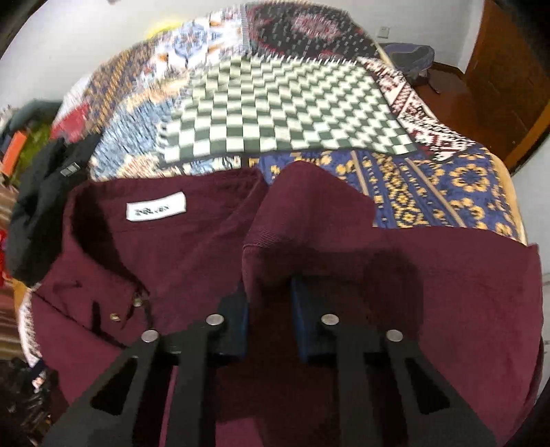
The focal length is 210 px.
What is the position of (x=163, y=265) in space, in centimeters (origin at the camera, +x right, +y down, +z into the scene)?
(-8.0, 2.9, 14.7)

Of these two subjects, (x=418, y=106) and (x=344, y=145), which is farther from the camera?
(x=418, y=106)

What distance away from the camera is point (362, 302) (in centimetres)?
11.1

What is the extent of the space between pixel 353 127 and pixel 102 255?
0.906 feet

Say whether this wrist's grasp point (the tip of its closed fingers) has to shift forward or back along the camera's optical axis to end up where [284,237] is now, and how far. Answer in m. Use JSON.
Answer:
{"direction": "back", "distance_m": 0.030}

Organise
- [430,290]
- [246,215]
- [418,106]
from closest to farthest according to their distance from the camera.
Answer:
[430,290] → [246,215] → [418,106]

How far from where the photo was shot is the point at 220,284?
0.135 metres

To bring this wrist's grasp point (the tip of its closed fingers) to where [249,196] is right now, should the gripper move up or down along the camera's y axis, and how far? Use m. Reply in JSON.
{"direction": "up", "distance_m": 0.058}

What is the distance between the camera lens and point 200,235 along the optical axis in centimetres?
14.6

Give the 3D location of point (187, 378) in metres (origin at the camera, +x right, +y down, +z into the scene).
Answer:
(-0.023, 0.042, 0.046)

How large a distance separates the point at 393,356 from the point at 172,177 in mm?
179

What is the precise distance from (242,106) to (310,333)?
0.214 meters

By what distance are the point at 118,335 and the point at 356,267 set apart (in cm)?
19.4

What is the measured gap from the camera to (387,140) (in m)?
0.194

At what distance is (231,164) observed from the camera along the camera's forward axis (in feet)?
0.534

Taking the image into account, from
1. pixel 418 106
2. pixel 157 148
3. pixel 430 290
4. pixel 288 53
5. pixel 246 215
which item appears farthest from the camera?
pixel 288 53

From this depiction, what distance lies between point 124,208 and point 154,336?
139 millimetres

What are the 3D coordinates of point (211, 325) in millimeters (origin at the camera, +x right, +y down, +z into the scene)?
(-21, 36, 71)

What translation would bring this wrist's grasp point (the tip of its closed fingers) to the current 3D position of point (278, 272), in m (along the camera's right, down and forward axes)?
(0.004, -0.015, -0.028)

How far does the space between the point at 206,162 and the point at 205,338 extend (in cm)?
13.9

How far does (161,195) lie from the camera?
156mm

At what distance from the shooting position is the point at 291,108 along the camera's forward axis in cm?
20.3

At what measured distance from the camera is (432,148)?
17.1 centimetres

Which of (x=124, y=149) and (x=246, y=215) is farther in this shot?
(x=124, y=149)

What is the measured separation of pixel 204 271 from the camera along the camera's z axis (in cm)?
13.9

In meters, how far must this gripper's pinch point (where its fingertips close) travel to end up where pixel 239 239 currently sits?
0.037
